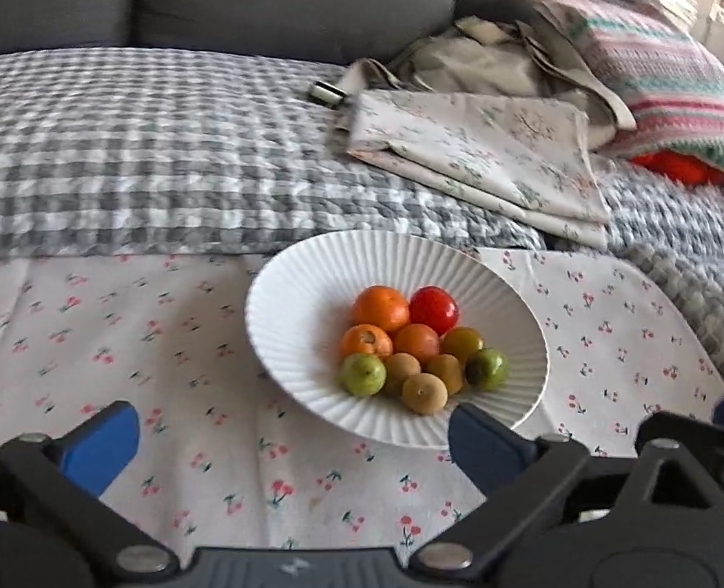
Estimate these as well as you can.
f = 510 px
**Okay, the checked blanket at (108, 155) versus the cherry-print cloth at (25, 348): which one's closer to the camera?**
The cherry-print cloth.

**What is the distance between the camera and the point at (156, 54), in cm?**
72.2 centimeters.

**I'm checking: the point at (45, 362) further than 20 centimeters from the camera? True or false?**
True.

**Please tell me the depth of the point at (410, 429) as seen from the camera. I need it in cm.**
29.6 centimeters.

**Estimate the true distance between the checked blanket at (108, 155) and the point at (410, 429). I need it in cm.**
35.5 centimeters.

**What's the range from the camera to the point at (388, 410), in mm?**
316 millimeters.

